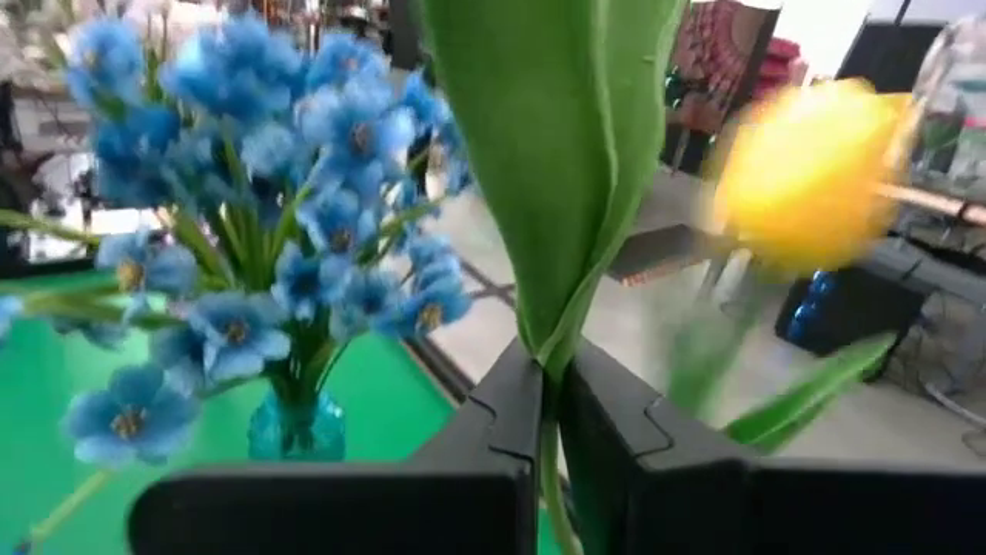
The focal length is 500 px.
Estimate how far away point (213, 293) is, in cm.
17.3
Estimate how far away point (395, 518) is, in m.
0.035
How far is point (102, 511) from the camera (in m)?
0.348
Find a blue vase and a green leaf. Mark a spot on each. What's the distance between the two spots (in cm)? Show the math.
Blue vase: pixel (296, 432), depth ≈ 29.0 cm
Green leaf: pixel (549, 63), depth ≈ 8.2 cm
Difference in the image plane ≈ 17.5 cm
Depth difference = 29.0 − 8.2 = 20.8 cm
Total distance = √(difference in the image plane² + depth difference²) = √(17.5² + 20.8²) = 27.2 cm
